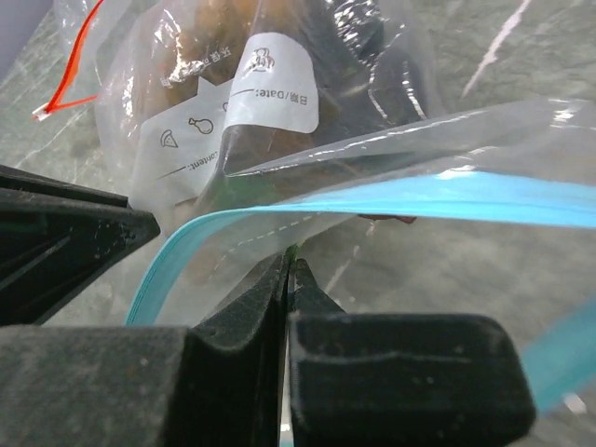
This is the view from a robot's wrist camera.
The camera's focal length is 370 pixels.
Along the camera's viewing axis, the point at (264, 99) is 5.3 in out.
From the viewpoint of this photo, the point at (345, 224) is 8.4 in away.
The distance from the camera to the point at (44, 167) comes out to 14.0 in.
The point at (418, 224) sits 7.7 in from the camera.
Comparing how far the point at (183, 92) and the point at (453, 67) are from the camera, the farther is the point at (453, 67).
